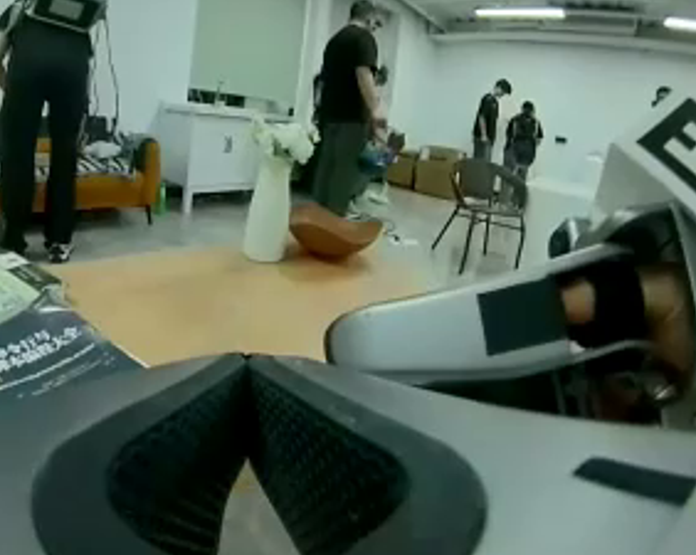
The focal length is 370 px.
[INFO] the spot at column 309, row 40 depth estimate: 3.37 m.
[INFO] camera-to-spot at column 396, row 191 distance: 4.82 m.
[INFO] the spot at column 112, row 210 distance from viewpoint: 2.08 m.
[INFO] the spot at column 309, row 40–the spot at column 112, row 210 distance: 2.72 m.
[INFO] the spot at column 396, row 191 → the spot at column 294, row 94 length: 1.87 m.
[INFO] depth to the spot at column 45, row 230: 1.28 m.
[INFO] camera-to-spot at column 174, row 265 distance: 0.66 m.
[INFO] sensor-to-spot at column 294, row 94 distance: 3.58 m.
